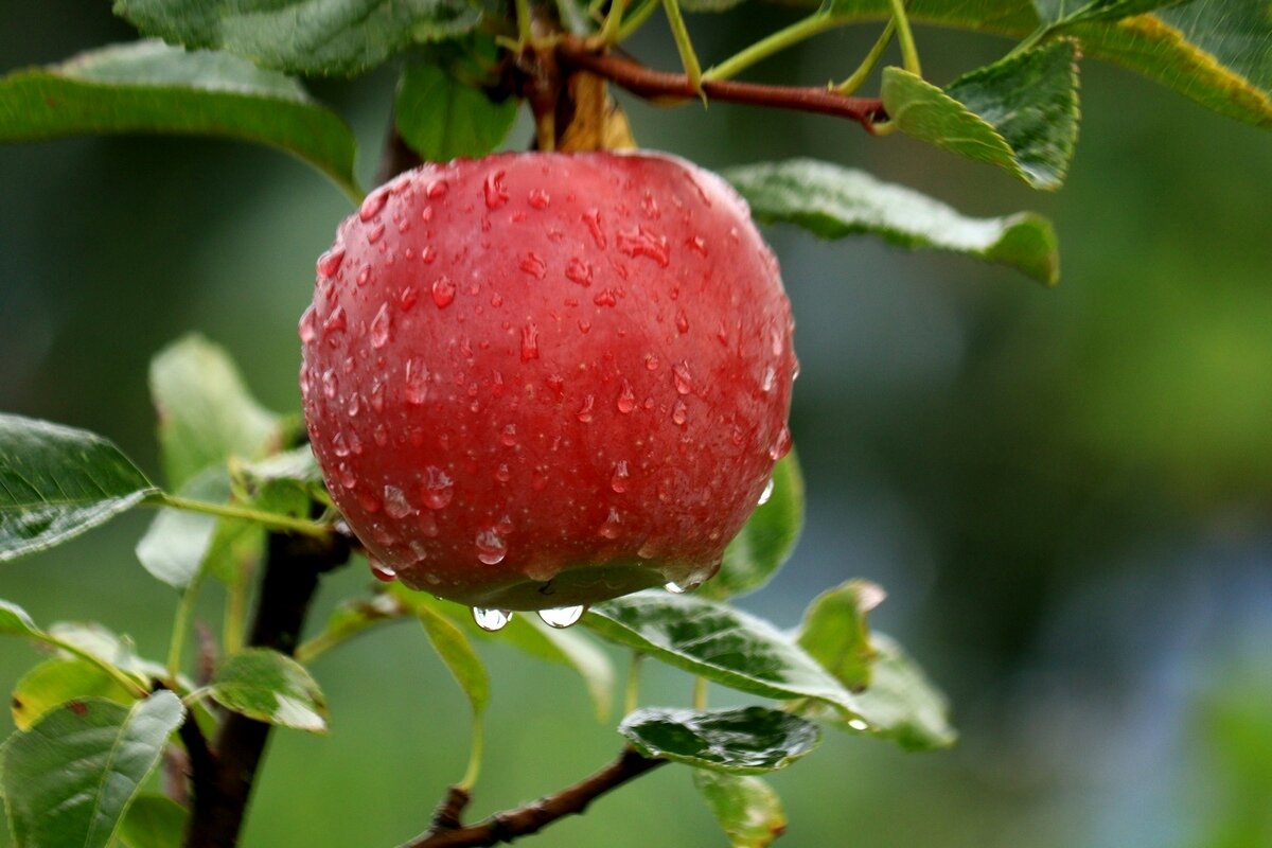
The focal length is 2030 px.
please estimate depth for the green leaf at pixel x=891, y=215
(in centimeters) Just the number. 36.0
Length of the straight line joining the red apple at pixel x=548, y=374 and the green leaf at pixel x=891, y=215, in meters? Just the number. 0.102
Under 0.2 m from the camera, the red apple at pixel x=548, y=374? no
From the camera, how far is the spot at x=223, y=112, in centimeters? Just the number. 35.4
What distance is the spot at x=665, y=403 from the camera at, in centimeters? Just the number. 28.7
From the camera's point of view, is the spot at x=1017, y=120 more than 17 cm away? yes
